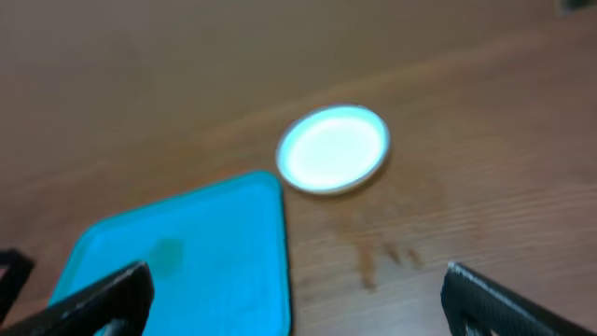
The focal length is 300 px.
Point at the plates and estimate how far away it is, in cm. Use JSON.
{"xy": [333, 149], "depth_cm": 53.1}
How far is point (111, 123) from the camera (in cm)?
73.5
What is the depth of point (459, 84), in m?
0.55
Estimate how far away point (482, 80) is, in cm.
53.6
